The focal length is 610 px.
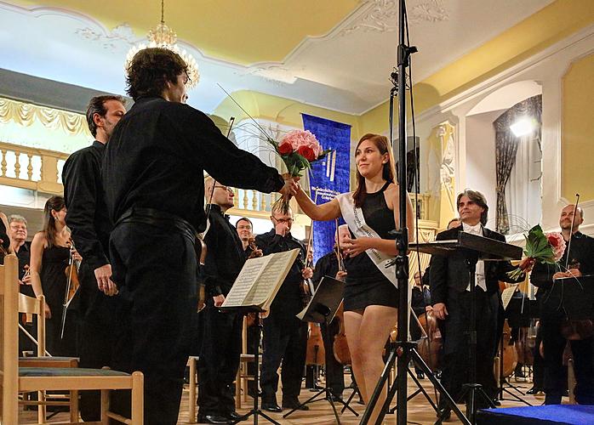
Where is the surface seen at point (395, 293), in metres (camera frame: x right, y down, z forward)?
(0.44, 0.36, 2.71)

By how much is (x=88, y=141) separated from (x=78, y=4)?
11.9ft

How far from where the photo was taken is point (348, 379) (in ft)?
25.0

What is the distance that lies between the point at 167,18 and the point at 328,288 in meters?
6.96

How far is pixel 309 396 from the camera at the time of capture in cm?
548

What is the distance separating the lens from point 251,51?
10.3 m

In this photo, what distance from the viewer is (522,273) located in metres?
4.11

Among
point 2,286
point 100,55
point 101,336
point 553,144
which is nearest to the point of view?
point 2,286

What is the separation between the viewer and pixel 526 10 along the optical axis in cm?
867

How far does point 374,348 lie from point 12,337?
1464 millimetres

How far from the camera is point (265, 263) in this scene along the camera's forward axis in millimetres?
3074

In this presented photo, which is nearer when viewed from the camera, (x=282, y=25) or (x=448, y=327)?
(x=448, y=327)

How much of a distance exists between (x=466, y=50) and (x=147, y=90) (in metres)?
8.72

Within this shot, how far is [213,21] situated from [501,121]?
17.1ft

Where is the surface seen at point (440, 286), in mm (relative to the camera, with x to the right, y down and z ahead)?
(1039, 533, 4395)

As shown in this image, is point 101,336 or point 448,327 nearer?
point 101,336

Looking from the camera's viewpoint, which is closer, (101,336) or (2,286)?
(2,286)

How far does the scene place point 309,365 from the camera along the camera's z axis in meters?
6.16

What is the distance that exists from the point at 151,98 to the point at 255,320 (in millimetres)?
1464

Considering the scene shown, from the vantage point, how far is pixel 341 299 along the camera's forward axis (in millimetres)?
3984

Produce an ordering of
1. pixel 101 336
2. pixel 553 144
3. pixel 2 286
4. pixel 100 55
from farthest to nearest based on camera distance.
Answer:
pixel 100 55
pixel 553 144
pixel 101 336
pixel 2 286

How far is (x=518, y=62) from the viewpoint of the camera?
352 inches

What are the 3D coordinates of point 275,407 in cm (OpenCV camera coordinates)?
(-16, 144, 447)
